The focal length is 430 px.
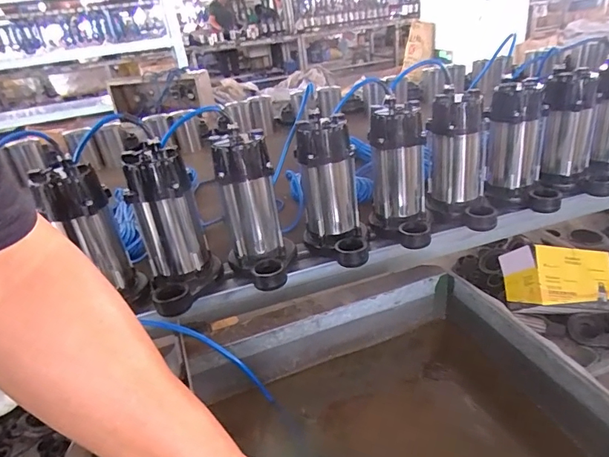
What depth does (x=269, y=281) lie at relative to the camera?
686 millimetres

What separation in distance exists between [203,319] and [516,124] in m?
0.67

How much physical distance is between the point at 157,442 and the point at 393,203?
0.64 meters

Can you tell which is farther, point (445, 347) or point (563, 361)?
point (445, 347)

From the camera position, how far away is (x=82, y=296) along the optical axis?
0.32 meters

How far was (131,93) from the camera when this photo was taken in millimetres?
2573

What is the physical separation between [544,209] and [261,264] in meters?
0.55

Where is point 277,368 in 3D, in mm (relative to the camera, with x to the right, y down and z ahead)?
(-41, 218, 662)

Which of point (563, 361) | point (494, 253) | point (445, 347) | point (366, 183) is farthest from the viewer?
point (494, 253)

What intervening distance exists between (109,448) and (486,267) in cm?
174.2

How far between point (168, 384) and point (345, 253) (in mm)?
427

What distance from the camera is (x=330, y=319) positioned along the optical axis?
66.7 cm

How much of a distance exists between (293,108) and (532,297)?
109.0 centimetres

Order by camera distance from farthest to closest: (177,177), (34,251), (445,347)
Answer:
(445,347) → (177,177) → (34,251)

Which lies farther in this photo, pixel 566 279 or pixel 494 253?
pixel 494 253

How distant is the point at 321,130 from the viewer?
0.70m

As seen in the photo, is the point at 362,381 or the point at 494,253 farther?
the point at 494,253

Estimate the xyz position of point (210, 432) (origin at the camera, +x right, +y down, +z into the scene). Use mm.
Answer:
(-73, 159, 333)

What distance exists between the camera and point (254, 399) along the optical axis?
0.65 m

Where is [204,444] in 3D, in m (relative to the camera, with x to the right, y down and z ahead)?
(-0.076, 0.166, 0.328)

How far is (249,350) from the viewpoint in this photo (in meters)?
0.63

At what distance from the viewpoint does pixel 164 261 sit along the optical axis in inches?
28.23

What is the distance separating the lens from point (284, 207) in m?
1.05
